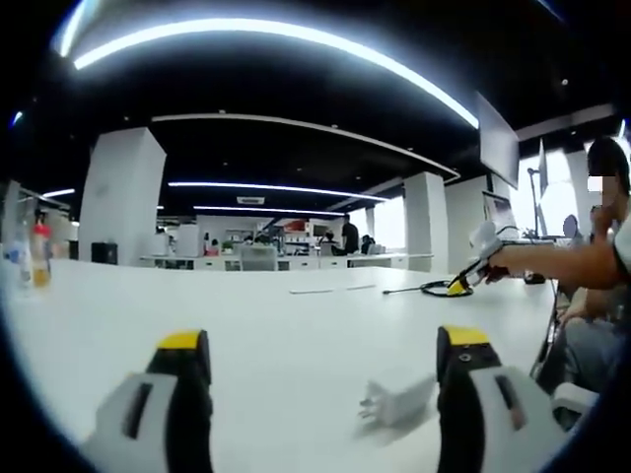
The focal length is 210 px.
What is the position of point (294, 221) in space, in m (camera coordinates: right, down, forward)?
(-0.727, -0.421, 5.800)

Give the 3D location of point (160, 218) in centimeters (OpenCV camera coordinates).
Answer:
(-474.6, -53.4, 482.0)

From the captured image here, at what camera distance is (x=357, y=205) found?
19.657 feet

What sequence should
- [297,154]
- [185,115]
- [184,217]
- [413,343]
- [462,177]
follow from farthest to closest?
[184,217] → [462,177] → [297,154] → [185,115] → [413,343]

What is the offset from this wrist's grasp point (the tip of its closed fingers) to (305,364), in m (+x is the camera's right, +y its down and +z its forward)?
(-0.015, 0.095, 0.081)

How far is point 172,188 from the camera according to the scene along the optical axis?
4421 mm

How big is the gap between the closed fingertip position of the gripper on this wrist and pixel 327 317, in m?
0.274

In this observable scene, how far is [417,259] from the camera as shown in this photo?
159.15 inches

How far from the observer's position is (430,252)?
399.4cm

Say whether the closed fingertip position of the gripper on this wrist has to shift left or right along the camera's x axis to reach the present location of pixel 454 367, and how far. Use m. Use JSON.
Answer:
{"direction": "right", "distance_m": 0.056}

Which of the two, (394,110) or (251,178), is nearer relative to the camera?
(394,110)

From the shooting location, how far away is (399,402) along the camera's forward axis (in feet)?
0.319

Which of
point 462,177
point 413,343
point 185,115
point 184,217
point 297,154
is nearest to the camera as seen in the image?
point 413,343

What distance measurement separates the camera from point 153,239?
2022mm

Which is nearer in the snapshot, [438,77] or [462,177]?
[438,77]

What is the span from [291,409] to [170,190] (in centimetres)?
616.6

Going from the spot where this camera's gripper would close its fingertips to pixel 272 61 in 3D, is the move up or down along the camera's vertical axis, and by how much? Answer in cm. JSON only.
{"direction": "up", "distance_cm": 193.5}

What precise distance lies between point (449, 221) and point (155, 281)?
5995 mm

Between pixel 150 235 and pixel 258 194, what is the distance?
3.456 meters

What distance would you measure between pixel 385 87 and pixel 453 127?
152.3 cm

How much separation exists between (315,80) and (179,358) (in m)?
2.698

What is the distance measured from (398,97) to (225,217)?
16.089ft

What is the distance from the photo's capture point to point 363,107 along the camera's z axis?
97.83 inches

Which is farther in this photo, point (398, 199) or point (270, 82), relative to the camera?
point (398, 199)

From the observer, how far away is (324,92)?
2.188m

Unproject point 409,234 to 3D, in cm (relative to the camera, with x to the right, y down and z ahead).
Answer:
(211.7, -5.3, 462.1)

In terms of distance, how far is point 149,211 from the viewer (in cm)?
240.9
